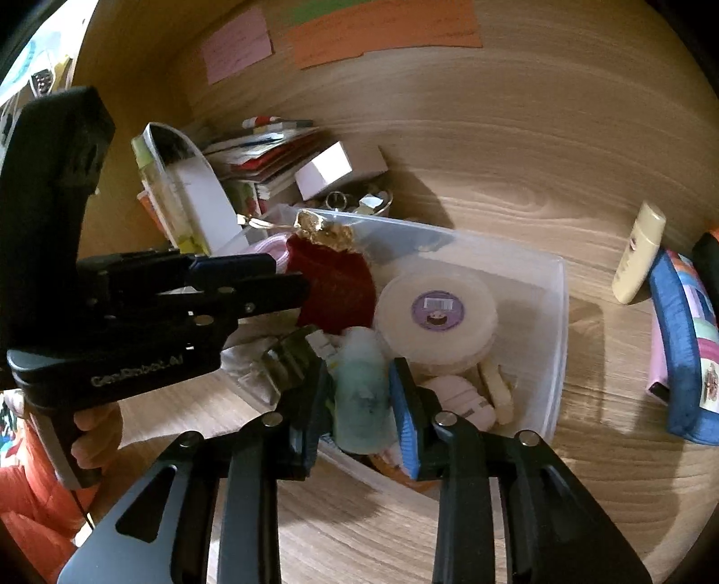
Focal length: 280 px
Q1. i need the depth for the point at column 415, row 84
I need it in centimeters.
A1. 20.5

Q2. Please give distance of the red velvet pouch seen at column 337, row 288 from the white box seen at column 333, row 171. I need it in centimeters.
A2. 12.2

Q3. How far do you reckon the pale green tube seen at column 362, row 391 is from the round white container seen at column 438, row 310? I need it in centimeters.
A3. 6.2

